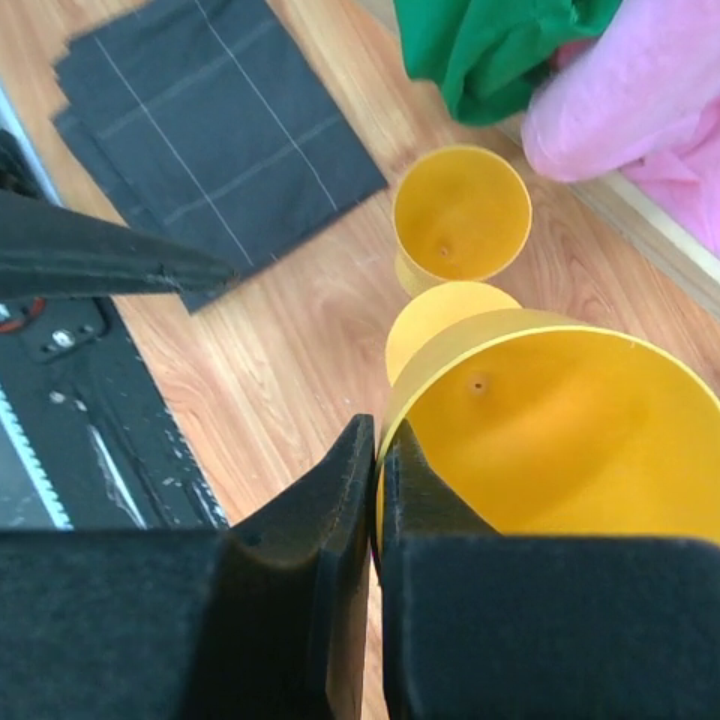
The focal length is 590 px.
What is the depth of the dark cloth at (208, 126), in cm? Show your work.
Real size ≈ 20.4 cm
Endpoints: (107, 195), (306, 61)
Apparent size = √((306 − 107)² + (195 − 61)²) = 240 px
Distance = focal length × real size ÷ apparent size = 590 × 20.4 ÷ 240 = 50.1 cm
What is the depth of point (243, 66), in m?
0.492
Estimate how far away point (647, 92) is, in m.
0.267
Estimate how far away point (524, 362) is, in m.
0.191
